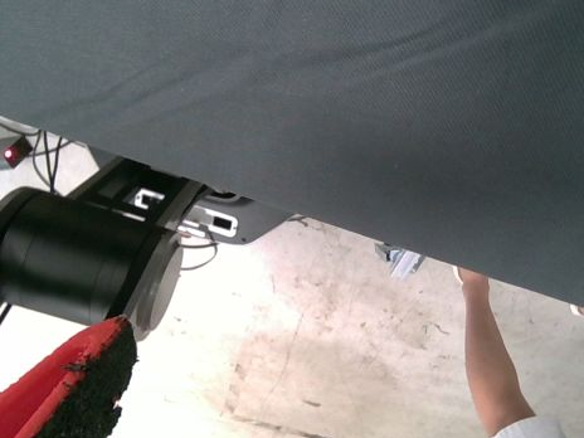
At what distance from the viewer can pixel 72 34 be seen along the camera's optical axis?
0.574ft

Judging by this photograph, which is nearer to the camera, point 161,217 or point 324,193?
point 324,193

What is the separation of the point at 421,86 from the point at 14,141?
1.35 meters

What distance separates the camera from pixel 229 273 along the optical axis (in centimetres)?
154.9

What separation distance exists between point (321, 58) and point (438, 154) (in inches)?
2.20

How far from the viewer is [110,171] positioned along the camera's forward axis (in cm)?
63.5

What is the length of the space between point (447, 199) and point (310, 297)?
1.39 meters

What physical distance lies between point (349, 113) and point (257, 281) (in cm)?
140.0

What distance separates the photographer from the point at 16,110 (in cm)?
20.1

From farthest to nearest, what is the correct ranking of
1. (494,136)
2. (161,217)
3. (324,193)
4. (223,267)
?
1. (223,267)
2. (161,217)
3. (324,193)
4. (494,136)

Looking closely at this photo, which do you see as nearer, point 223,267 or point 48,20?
point 48,20

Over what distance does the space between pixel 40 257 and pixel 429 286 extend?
1.16m

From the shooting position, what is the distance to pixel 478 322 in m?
1.07

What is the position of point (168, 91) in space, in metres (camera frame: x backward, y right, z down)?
(-0.183, -0.046, -0.047)

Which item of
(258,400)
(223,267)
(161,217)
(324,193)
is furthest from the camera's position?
(258,400)

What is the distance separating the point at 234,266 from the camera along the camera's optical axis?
1.52m

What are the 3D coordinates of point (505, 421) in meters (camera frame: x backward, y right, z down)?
(-0.876, 0.399, 0.379)

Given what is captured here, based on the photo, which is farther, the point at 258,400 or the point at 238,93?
the point at 258,400

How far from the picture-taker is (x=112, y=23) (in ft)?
0.56

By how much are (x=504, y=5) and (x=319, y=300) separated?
1.45 m

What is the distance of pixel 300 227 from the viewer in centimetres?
136.3

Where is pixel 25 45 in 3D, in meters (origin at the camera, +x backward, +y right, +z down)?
(-0.181, -0.096, -0.063)

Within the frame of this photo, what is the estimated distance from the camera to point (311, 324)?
64.65 inches
